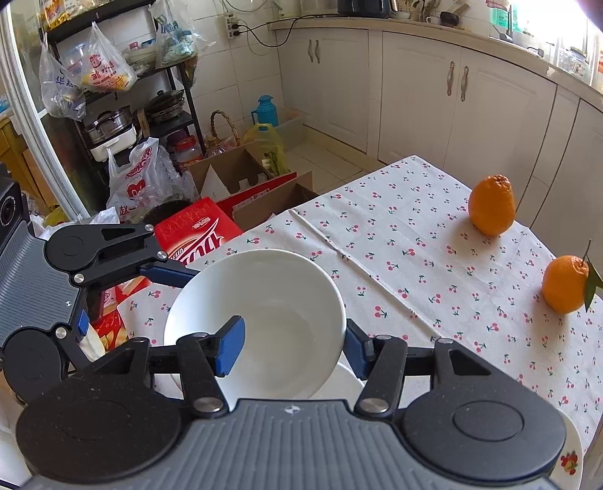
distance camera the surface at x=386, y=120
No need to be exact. 116 cm
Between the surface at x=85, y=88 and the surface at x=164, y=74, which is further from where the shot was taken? the surface at x=164, y=74
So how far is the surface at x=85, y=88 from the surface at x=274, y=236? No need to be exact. 117 cm
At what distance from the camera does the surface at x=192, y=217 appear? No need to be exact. 67 cm
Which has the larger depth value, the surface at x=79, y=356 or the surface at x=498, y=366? the surface at x=498, y=366
